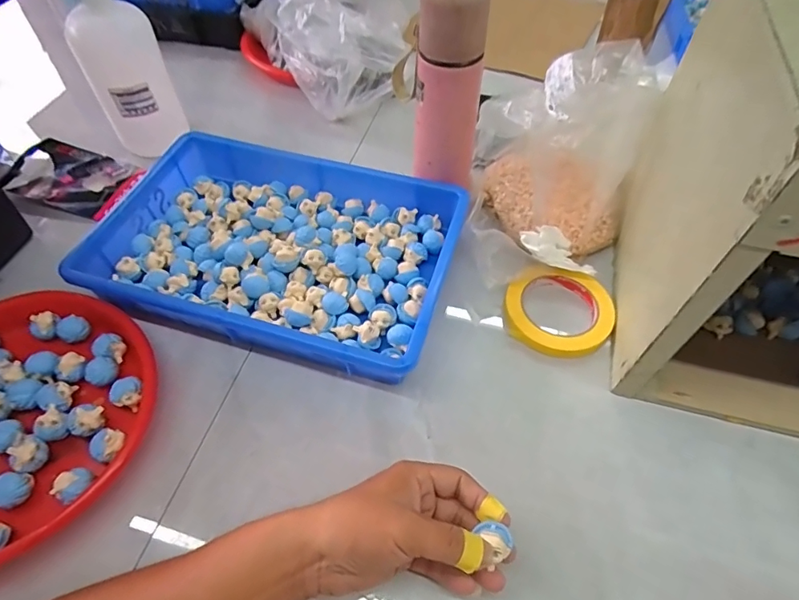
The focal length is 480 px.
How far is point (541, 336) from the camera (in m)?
0.50
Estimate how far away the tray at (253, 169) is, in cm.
53.1
